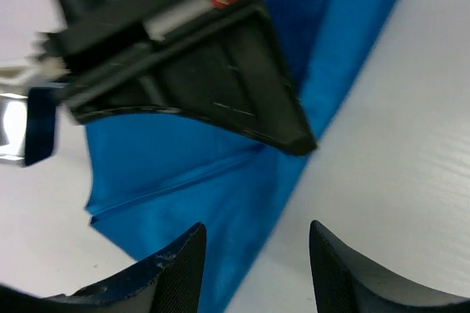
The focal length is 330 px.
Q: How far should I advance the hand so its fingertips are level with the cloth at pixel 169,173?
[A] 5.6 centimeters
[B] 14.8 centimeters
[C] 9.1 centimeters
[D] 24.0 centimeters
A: [C]
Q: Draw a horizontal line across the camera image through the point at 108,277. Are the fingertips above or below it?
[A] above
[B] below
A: [A]
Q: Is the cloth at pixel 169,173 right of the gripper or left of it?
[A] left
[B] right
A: [A]
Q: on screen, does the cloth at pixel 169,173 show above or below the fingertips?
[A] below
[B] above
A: [B]
